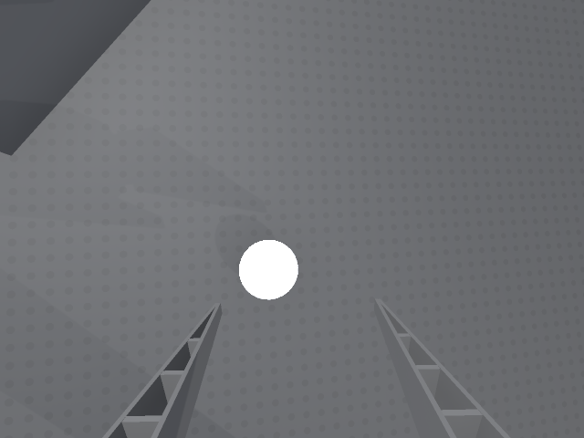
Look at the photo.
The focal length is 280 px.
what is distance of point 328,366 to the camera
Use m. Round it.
0.21m.

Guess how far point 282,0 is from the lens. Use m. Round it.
0.22m.

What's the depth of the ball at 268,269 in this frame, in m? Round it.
0.17m.

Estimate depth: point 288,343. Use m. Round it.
0.21m.

